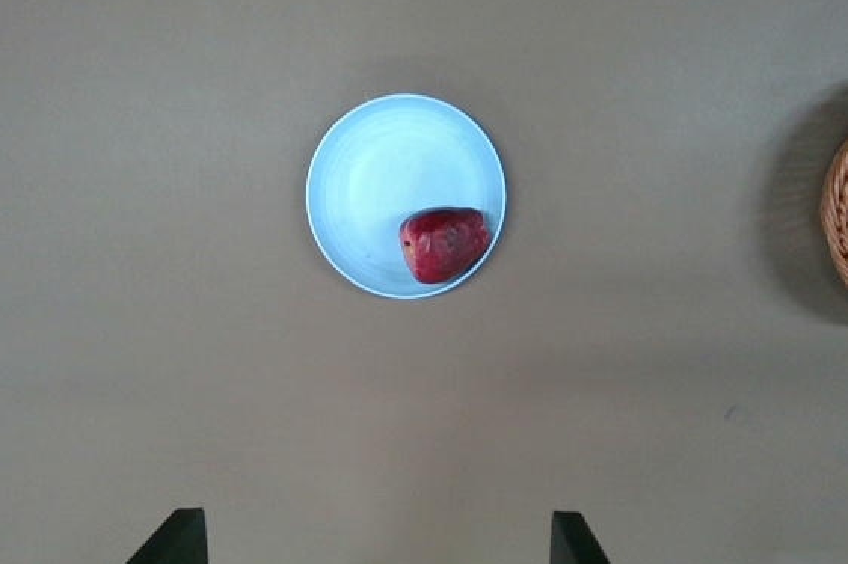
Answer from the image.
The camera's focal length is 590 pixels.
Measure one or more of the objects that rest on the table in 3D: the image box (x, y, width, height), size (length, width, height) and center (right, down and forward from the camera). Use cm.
- light blue plate: [306, 95, 199, 204]; [19.3, 19.1, 2.0]; [-1.7, -8.3, 59.5] cm

